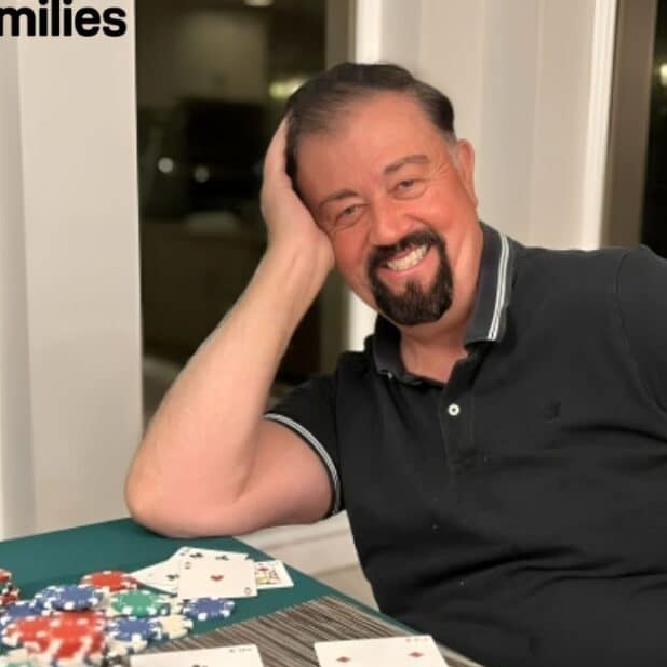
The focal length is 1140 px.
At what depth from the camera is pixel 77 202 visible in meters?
2.15

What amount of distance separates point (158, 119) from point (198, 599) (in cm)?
147

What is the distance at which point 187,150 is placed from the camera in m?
2.58

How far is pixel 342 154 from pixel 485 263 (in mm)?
243

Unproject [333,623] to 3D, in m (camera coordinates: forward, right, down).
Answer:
(1.21, 0.00, 0.31)

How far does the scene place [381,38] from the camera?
2736mm

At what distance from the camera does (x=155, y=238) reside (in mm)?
2455

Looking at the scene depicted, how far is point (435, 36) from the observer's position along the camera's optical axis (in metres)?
2.70

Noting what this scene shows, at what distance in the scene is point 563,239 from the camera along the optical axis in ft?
9.52

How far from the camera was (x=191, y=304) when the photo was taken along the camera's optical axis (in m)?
2.56

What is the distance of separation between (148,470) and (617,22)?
1.87 m

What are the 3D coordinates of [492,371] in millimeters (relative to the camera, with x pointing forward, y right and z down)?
(1382, 194, 46)

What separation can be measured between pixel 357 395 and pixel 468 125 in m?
1.39

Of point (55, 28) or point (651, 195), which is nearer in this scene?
point (55, 28)

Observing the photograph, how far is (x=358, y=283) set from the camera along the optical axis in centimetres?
158

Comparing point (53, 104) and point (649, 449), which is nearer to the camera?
point (649, 449)

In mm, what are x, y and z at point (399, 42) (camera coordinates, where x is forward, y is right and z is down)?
(2731, 157, -686)

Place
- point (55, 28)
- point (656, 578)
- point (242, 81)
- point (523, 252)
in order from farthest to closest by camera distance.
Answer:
1. point (242, 81)
2. point (55, 28)
3. point (523, 252)
4. point (656, 578)

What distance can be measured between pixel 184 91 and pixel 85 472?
2.87 feet

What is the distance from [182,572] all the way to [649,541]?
542 millimetres

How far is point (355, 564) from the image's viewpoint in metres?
2.79

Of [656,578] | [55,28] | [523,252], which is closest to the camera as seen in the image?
[656,578]

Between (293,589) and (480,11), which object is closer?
(293,589)
